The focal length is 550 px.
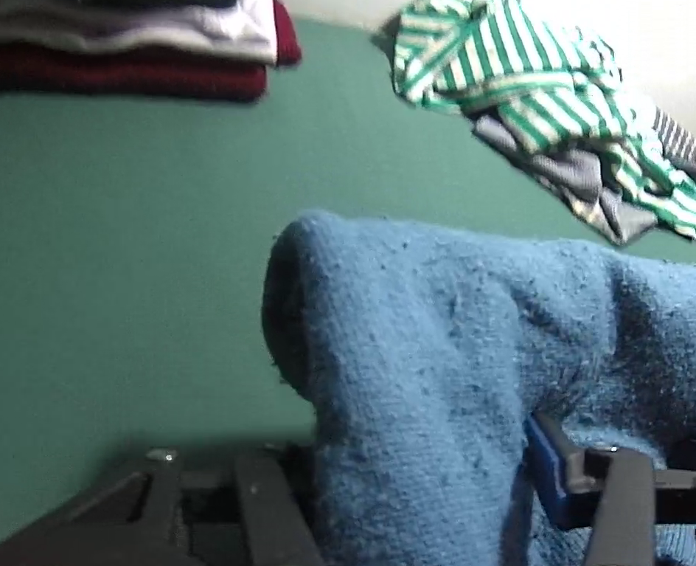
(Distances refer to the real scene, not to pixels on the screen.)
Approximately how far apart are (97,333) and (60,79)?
0.212 metres

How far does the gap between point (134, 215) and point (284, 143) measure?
130mm

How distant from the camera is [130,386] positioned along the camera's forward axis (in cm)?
22.5

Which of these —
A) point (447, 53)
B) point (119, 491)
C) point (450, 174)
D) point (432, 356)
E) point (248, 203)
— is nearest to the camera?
point (119, 491)

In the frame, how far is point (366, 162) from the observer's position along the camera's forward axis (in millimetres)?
392

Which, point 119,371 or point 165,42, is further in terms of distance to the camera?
point 165,42

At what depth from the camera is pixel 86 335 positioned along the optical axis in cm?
23.5

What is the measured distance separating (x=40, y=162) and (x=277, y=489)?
0.978 ft

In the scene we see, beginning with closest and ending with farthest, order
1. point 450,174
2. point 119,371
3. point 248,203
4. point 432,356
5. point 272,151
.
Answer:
1. point 432,356
2. point 119,371
3. point 248,203
4. point 272,151
5. point 450,174

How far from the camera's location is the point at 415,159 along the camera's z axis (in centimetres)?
41.3

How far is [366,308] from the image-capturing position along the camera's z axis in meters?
0.106

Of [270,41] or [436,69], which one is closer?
[270,41]

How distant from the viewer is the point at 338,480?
0.091m

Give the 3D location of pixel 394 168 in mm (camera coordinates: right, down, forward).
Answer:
(33, -84, 397)

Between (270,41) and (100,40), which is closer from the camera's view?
(100,40)

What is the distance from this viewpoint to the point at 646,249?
42.7 centimetres

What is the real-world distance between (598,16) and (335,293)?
0.689 meters

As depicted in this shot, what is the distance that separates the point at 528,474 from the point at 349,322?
50 millimetres

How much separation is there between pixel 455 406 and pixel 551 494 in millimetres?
26

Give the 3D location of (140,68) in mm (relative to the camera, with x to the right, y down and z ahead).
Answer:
(-155, -149, 354)

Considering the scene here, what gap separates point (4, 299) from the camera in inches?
9.07

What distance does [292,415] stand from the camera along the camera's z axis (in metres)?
0.239

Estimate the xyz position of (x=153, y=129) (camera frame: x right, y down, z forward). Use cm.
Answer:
(-13.5, -10.2, 34.8)
